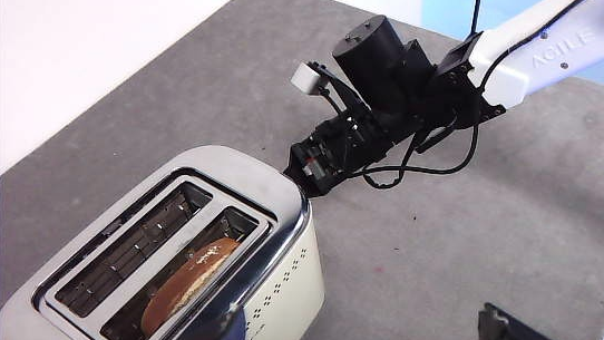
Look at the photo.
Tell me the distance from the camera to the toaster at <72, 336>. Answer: Maybe 37.1 cm.
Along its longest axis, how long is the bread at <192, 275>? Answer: About 9.7 cm.
